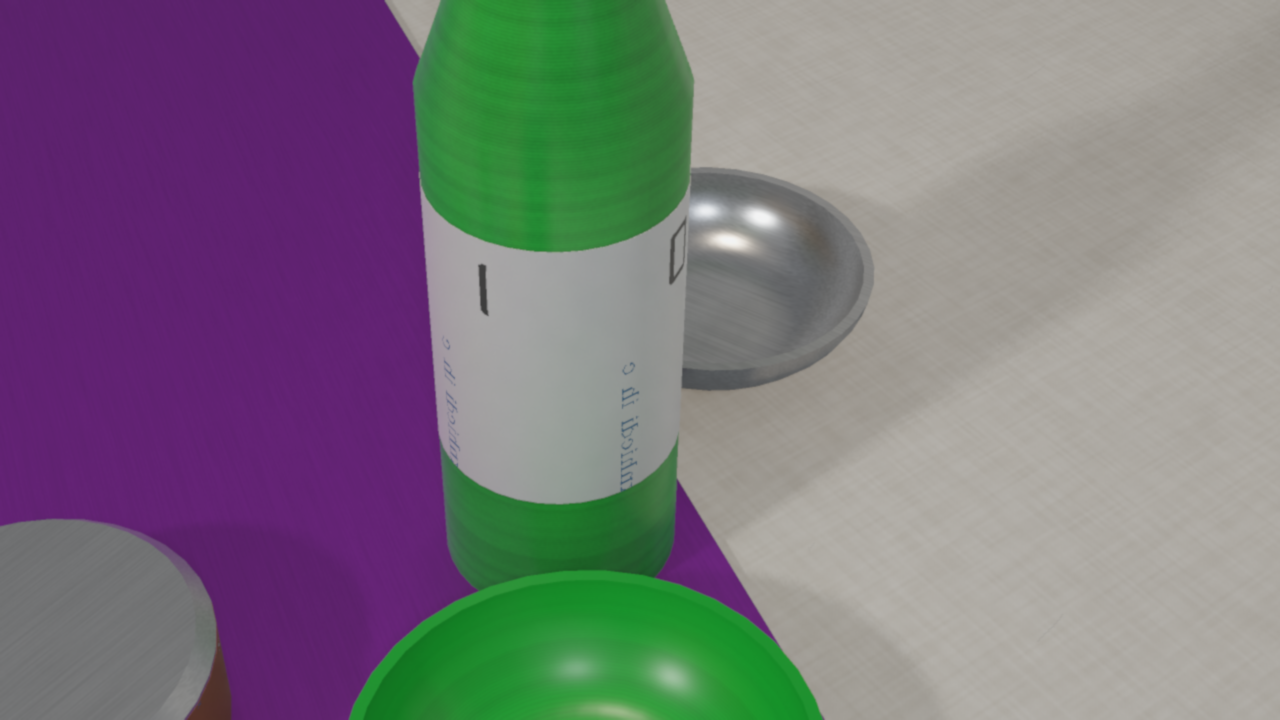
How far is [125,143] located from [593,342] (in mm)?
274

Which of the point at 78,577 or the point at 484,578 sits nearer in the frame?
the point at 78,577

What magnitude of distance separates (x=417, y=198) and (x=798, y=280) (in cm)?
12.9

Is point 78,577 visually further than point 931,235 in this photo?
No

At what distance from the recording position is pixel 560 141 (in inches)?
14.33

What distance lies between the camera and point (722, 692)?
421 millimetres

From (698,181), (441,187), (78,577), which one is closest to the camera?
(441,187)

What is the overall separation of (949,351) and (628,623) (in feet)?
0.522

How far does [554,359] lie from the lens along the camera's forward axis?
1.312 ft

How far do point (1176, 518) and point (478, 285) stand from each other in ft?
0.697

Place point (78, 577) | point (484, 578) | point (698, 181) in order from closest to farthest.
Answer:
point (78, 577), point (484, 578), point (698, 181)

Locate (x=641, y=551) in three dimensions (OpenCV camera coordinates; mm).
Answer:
(0, 48, 453)

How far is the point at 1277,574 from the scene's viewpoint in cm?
47.5

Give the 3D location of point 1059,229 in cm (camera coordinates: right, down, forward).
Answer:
(13.5, -4.2, 58.6)

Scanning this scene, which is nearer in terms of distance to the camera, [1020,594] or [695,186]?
[1020,594]

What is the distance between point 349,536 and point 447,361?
0.080 metres

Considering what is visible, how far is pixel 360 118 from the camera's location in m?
0.622

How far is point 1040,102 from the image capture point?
642mm

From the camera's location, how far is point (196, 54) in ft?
2.135

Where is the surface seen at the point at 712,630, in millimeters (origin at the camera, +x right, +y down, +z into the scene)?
(17, 63, 422)

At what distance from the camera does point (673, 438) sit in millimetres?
443

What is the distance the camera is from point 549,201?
372 millimetres

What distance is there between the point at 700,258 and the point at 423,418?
105 mm
